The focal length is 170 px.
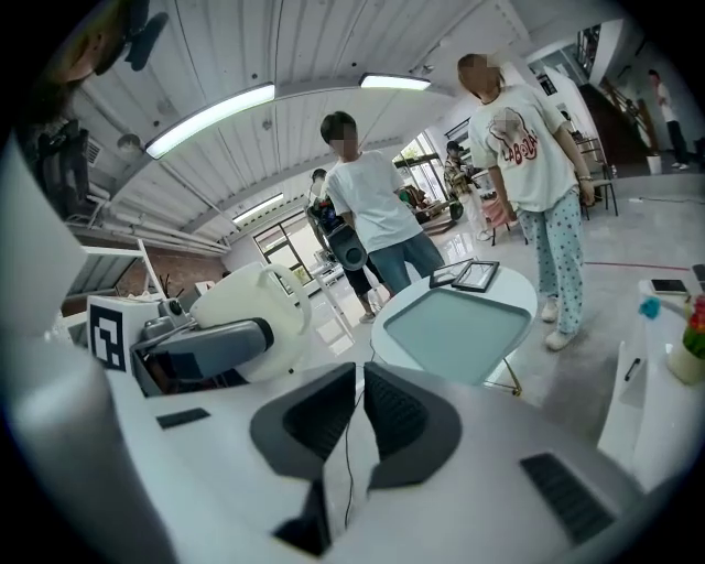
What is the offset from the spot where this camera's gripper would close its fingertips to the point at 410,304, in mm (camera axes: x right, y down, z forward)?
(187, 27, 433)

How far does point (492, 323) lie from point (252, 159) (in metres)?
3.23

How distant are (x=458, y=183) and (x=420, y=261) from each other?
77.30 inches

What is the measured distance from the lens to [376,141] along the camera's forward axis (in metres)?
3.29

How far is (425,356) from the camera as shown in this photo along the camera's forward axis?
0.33 metres

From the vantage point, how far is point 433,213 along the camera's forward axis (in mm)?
4376

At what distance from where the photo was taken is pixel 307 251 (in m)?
4.25

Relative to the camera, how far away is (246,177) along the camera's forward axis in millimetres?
2322

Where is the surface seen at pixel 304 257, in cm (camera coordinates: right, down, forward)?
(-137.6, -62.8, 426.0)

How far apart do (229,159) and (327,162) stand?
195.3cm

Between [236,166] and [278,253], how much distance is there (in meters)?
2.45

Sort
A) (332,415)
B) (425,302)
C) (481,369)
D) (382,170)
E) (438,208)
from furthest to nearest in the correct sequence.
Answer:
(438,208) > (382,170) > (425,302) > (481,369) > (332,415)

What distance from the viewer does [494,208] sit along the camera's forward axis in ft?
5.22

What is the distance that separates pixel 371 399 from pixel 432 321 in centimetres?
39.1

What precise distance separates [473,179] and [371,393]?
295.2 centimetres

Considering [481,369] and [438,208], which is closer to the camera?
[481,369]

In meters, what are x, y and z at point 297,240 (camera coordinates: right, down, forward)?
(-1.546, -1.062, 4.181)

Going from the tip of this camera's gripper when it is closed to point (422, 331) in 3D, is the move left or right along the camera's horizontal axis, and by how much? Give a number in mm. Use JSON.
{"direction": "right", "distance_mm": 179}

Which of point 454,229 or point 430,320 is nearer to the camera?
point 430,320

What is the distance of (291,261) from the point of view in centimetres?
423.7

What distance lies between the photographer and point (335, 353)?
5.830ft

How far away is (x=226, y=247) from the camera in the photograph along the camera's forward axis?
3.56 meters

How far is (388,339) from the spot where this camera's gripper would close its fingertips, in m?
0.37

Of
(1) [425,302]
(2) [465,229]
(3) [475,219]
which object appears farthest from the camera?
(2) [465,229]

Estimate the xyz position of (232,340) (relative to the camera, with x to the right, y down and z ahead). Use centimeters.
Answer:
(-7.7, 3.7, 8.6)

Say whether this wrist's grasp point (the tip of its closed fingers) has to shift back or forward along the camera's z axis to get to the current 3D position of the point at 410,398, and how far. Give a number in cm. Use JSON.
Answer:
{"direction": "back", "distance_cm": 4.5}
